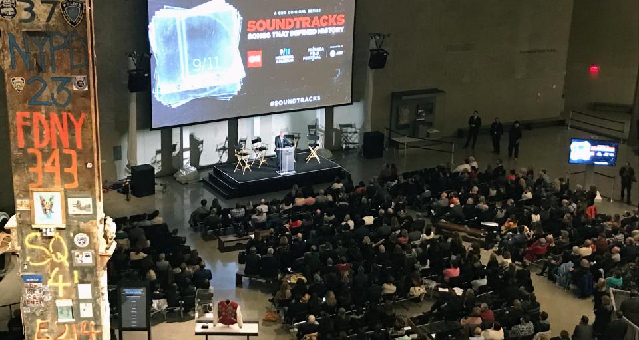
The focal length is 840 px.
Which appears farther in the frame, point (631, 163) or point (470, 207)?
point (631, 163)

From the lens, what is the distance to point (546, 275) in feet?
60.9

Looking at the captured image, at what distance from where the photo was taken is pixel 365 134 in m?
26.4

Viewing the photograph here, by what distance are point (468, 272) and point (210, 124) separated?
33.7 ft

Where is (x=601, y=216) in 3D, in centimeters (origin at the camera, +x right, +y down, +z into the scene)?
(675, 111, 2003)

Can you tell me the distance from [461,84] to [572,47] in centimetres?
915

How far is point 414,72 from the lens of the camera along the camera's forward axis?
27734 mm

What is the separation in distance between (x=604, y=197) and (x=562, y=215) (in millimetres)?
3947

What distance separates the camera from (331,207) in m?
20.3

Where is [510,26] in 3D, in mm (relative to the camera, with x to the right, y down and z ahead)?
(6740, -5040, 29484)

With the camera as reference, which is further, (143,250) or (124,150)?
(124,150)

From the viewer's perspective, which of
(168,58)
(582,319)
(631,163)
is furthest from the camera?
(631,163)

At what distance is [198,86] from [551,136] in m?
13.5

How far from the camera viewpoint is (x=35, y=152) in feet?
32.3

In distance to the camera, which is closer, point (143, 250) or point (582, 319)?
point (582, 319)

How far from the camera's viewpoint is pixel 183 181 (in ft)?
77.6

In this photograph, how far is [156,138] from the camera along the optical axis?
23.5 metres

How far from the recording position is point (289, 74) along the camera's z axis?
24.4 meters

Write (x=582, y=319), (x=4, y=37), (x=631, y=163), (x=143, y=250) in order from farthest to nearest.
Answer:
(x=631, y=163), (x=143, y=250), (x=582, y=319), (x=4, y=37)

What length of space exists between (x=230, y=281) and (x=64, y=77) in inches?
353

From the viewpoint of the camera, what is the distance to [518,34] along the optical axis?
2980 cm

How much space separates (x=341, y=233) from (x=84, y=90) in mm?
9533

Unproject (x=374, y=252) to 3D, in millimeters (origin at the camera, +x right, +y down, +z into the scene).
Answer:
(1157, 1739, 17641)
